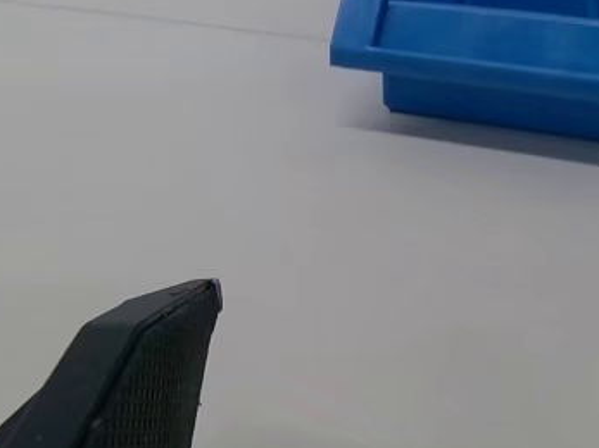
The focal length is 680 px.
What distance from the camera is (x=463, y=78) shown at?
0.723ft

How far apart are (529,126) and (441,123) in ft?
0.11

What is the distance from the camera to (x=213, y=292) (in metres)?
0.10

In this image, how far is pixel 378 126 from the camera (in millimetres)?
254

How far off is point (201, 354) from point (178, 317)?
1.0 cm

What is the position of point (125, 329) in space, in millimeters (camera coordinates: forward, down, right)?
(78, 12, -19)

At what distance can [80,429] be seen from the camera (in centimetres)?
6.4

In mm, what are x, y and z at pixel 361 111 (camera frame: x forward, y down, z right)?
(265, -44, 24)

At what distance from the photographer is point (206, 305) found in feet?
0.32

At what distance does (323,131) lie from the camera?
0.828ft

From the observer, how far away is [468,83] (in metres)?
0.22

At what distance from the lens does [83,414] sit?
6.6 cm

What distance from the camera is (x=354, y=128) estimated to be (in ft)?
0.83

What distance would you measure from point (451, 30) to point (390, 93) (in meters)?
0.04

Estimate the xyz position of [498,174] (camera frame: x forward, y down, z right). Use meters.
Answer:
(0.219, -0.016, 0.065)
